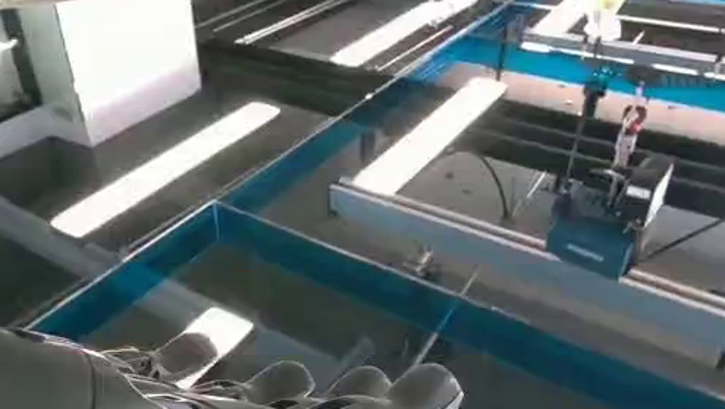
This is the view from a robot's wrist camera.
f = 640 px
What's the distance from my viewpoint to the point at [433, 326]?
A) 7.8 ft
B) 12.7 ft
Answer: A)
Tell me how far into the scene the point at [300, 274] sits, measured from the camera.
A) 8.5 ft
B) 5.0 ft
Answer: A)
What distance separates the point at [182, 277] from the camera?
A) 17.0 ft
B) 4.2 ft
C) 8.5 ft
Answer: C)
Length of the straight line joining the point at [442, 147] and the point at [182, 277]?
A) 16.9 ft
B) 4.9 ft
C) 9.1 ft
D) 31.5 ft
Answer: B)
